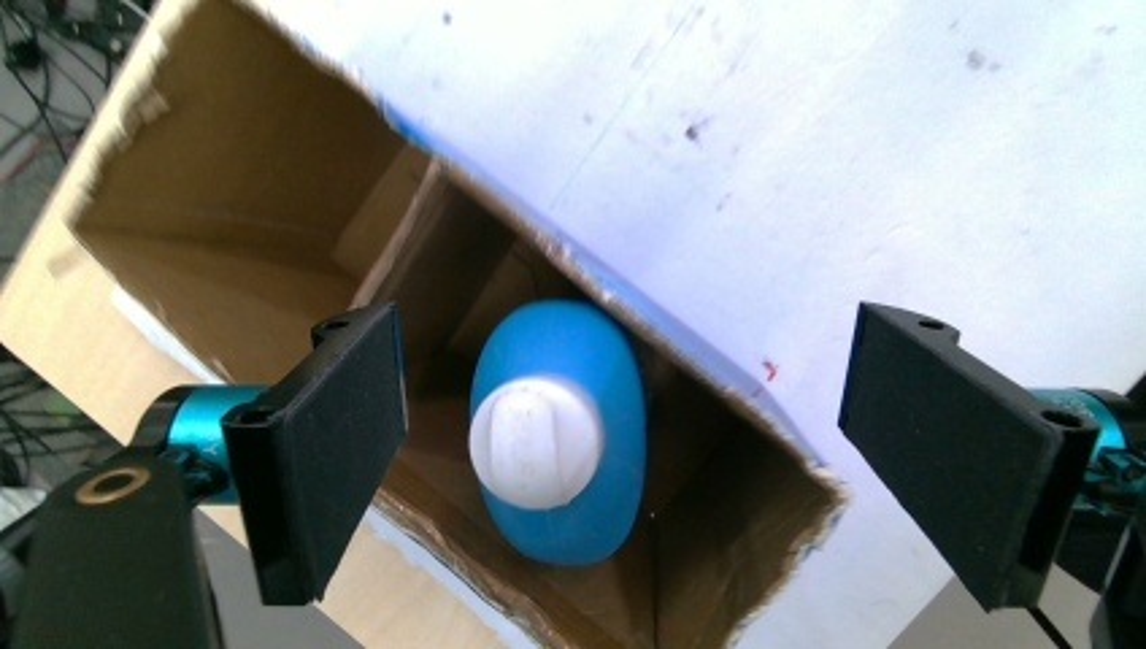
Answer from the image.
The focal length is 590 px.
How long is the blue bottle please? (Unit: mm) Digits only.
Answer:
78
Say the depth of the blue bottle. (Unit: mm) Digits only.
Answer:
137
